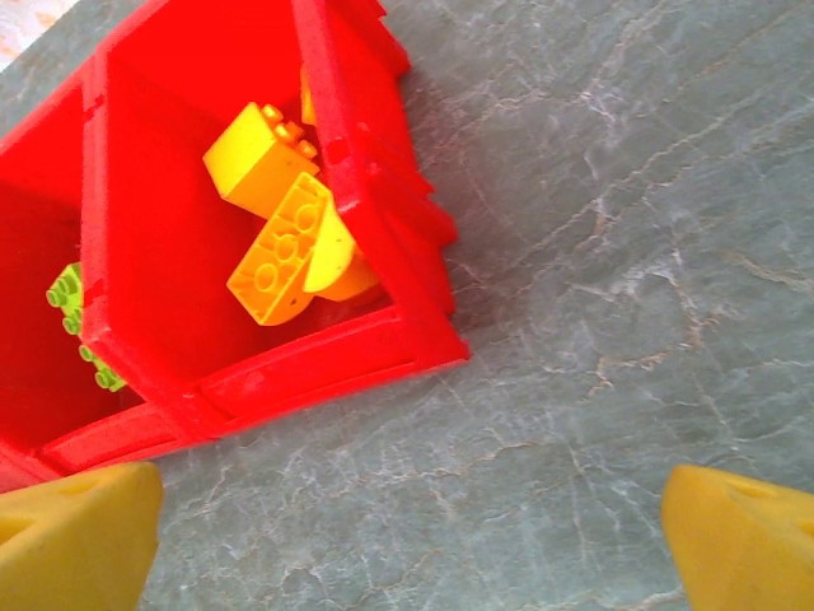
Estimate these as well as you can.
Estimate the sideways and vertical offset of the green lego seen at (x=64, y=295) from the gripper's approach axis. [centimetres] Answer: 17.4 centimetres left, then 3.3 centimetres down
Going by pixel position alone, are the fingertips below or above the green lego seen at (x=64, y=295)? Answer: below
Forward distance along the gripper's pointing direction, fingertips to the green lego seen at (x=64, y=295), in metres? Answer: 0.154 metres
